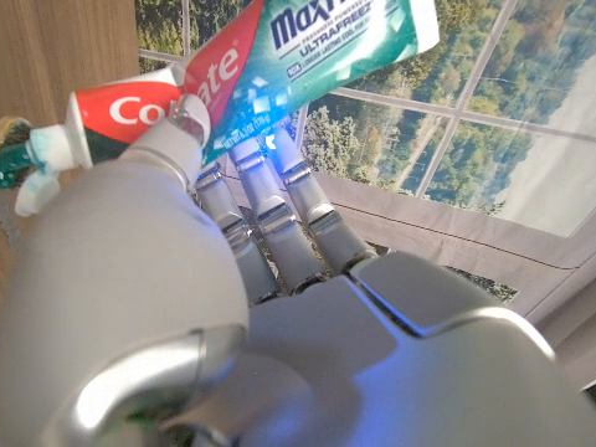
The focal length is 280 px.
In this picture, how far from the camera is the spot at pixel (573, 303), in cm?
Roughly 49.1 cm from the viewpoint.
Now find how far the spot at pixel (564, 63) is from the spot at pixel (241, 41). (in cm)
roughly 40.4 cm
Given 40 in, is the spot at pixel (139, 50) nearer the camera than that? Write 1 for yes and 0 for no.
1
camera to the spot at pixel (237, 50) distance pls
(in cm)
Approximately 10.5 cm.
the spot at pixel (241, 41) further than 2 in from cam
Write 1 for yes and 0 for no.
1
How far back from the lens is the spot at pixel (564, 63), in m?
0.350 m, roughly.
